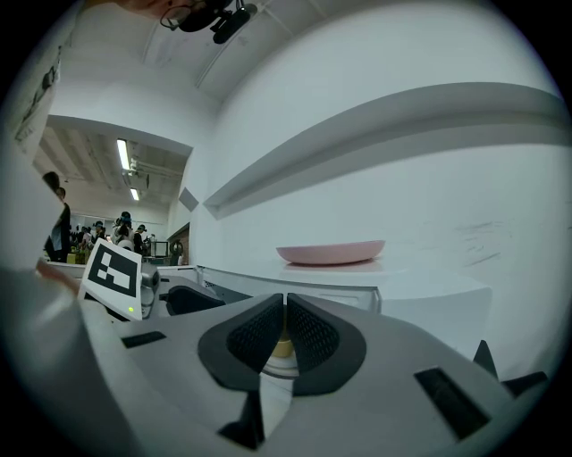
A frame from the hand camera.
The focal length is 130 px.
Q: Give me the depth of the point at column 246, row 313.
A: 0.069 m
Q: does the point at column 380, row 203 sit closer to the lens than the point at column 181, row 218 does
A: Yes
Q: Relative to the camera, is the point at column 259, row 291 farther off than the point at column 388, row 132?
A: No
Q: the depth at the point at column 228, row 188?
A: 0.952 m
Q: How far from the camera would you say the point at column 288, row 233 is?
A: 0.695 m
